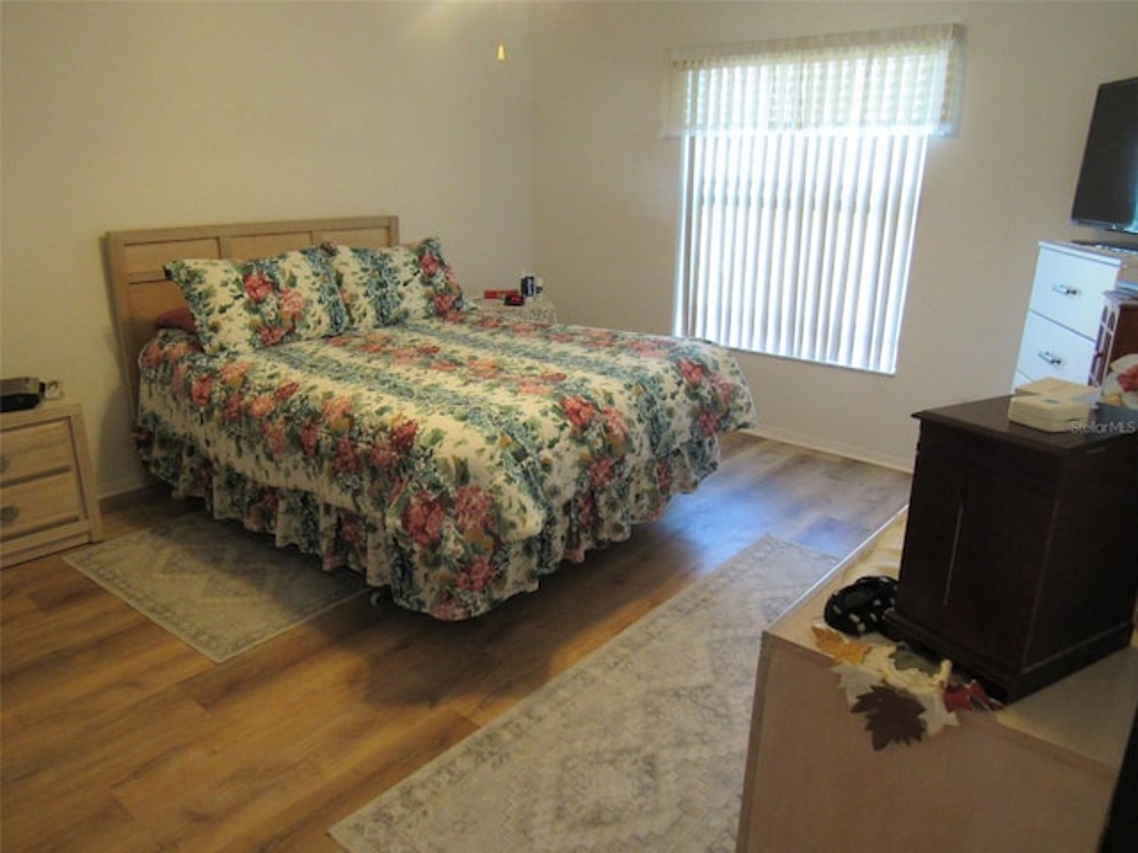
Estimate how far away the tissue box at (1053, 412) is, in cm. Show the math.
Edges: (1008, 409), (1087, 419)
Real span ≈ 10.1 cm
Span in the image = sqrt((1087 - 1008)^2 + (419 - 409)^2) = 80 px
Focal length ≈ 790 px
Depth = focal length * real span / span in the image = 790 * 10.1 / 80 = 99.7 cm
